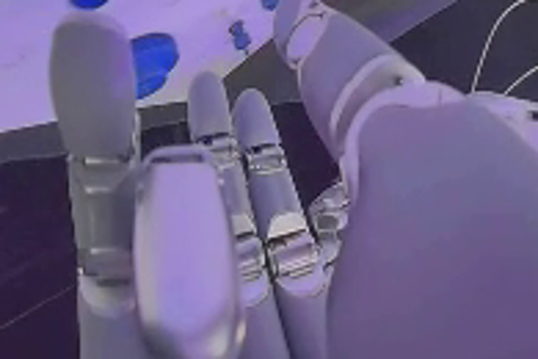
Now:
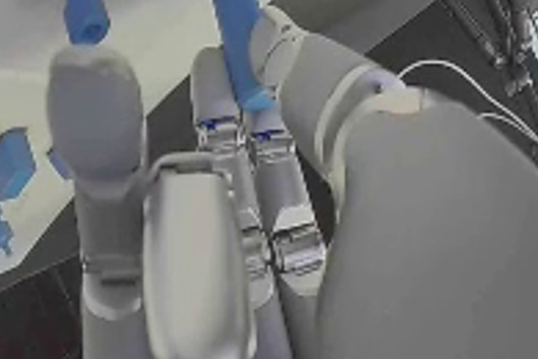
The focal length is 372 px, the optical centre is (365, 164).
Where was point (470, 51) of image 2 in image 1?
out of view
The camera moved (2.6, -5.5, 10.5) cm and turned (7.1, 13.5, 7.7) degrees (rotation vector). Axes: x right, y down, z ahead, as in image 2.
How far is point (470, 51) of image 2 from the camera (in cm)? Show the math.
Same point in image 1: out of view, so can't triangulate
Depth by eye ≈ 67.8 cm
